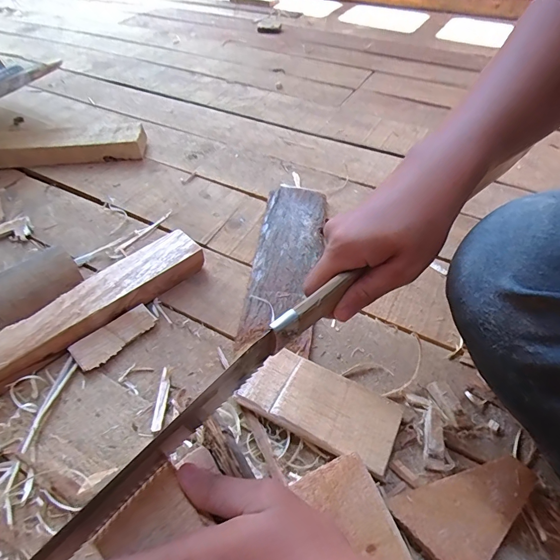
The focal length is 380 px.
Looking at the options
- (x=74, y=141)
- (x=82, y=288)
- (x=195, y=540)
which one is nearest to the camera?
(x=195, y=540)

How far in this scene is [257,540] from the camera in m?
0.17

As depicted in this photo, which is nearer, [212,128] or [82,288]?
[82,288]

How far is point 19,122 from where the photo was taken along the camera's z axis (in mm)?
688

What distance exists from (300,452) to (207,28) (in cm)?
104.2

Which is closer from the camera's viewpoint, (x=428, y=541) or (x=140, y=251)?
(x=428, y=541)

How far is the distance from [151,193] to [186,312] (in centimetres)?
21.8

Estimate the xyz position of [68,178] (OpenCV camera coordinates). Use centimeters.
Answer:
(-30.7, -14.6, 56.0)

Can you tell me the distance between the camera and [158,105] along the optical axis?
2.354 feet

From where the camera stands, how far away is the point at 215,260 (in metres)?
0.45

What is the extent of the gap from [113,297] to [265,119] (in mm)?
432

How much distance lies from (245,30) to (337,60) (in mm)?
286

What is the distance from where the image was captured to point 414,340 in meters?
0.37

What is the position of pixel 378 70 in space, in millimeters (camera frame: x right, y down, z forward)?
(200, -427, 783)

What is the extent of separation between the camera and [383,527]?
251 mm

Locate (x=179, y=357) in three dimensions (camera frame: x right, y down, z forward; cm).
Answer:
(-9.7, 7.5, 37.1)

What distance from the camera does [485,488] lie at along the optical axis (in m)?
0.27

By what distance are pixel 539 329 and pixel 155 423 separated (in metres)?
0.28

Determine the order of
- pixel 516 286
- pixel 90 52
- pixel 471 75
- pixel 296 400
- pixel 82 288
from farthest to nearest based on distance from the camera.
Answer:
pixel 90 52 → pixel 471 75 → pixel 82 288 → pixel 296 400 → pixel 516 286

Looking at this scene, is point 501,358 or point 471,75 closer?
point 501,358

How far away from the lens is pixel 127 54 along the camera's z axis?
0.89 metres

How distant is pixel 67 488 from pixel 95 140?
47.9 cm

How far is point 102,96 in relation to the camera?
2.459ft
